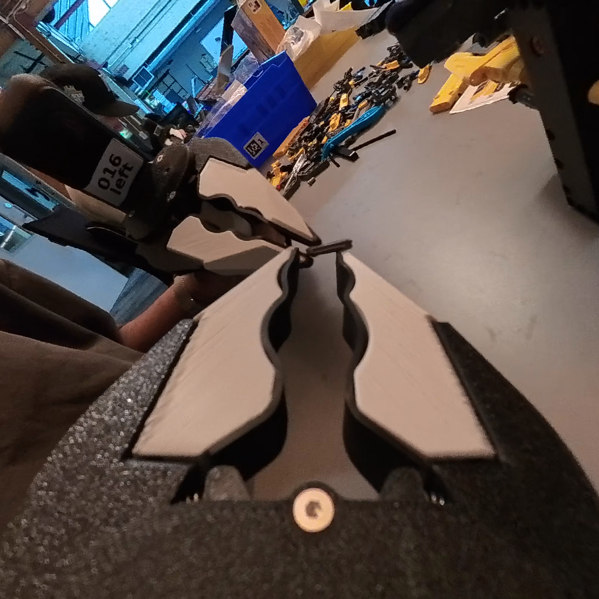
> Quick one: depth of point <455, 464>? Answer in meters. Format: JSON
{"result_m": 0.062}
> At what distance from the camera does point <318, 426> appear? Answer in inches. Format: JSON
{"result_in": 7.9}
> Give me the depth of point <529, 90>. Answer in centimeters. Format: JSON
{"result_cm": 16.4}
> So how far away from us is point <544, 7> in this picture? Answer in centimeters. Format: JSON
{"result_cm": 9.9}
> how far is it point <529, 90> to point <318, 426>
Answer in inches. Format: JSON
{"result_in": 8.2}
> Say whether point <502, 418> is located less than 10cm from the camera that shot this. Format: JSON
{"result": true}
